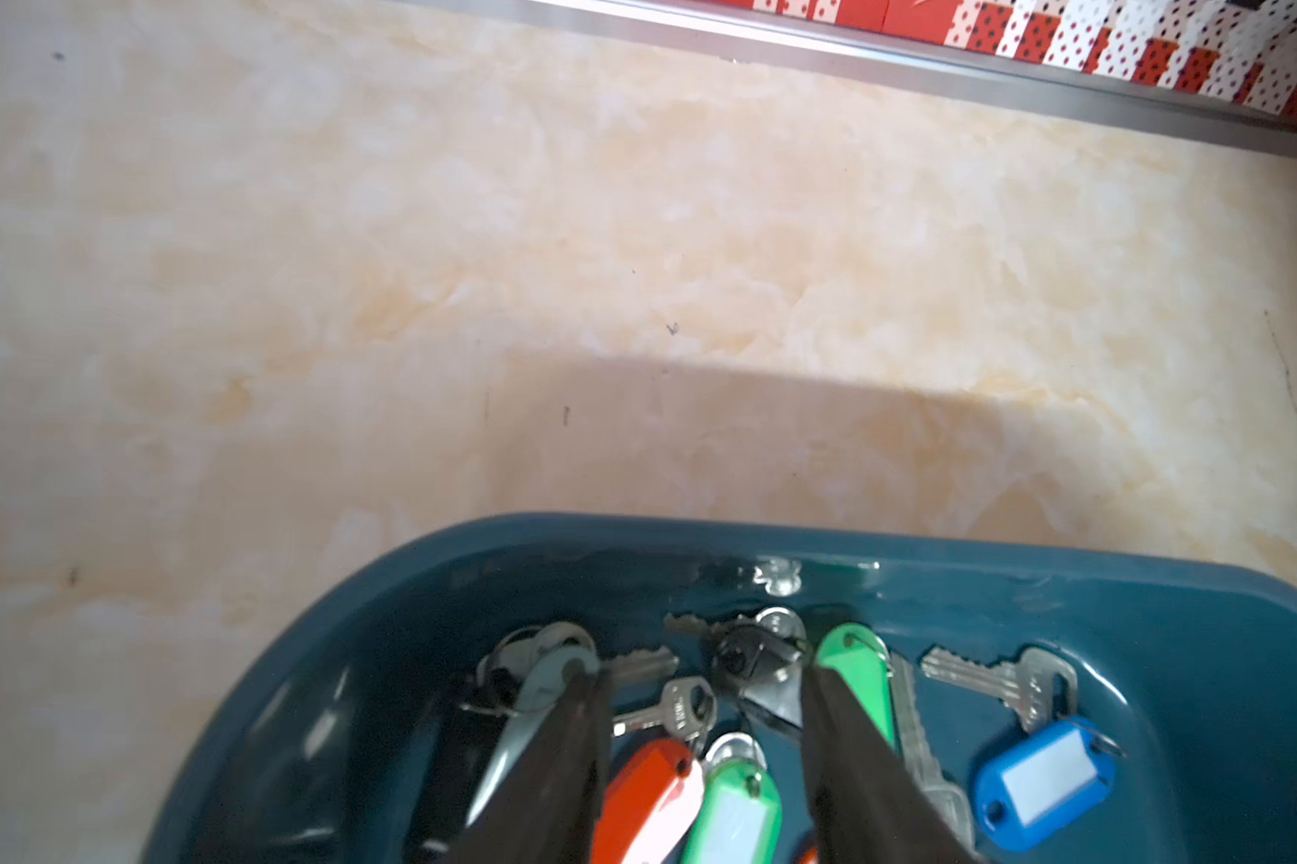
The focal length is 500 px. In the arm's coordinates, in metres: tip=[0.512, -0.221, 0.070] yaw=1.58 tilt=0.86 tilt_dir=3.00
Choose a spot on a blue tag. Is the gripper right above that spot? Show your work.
Blue tag: at (1046, 776)
Spot straight below the gripper: (670, 672)
Error right in the picture ~ 0.113 m
Error up in the picture ~ -0.028 m
Picture right, in the arm's axes = (cos(yaw), sin(yaw)) = (cos(1.58), sin(1.58)) = (-0.009, 1.000)
Picture up, in the arm's axes = (-sin(yaw), cos(yaw)) = (-1.000, -0.009)
Move = error right * picture right + error up * picture up = 0.113 * (-0.009, 1.000) + (-0.028) * (-1.000, -0.009) = (0.027, 0.113) m
Target = tip + move = (0.512, -0.221) + (0.027, 0.113) = (0.539, -0.108) m
Length of the move = sqrt(0.027**2 + 0.113**2) = 0.116 m
Lined up (within 0.02 m)? 0.116 >= 0.02, so no
